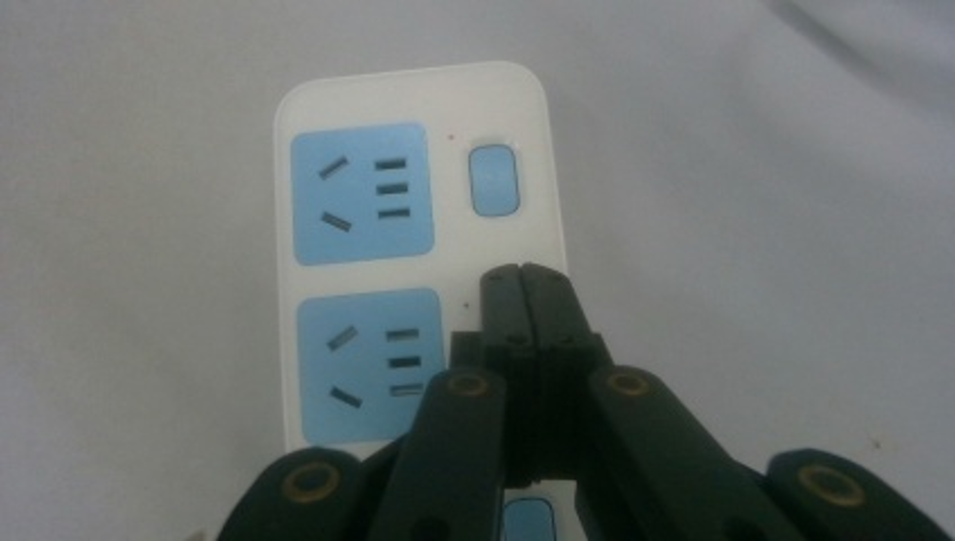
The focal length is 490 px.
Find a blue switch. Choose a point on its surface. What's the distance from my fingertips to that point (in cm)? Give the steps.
Where the fingertips would meet: pixel (515, 299), depth ≈ 11.2 cm
Blue switch: pixel (494, 176), depth ≈ 12.0 cm
Ahead = object depth − fingertip depth = 12.0 − 11.2 = 0.8 cm
Right of the fingertips ≈ -0.4 cm
Down from the fingertips ≈ -2.9 cm
Straight-line distance = √(ahead² + right² + down²) = √(0.8² + (-0.4)² + (-2.9)²) = 3.0 cm
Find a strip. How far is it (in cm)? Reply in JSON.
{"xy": [404, 188], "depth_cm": 12.0}
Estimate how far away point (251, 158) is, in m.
0.15
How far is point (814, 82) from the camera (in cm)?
15.3
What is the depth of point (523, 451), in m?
0.08
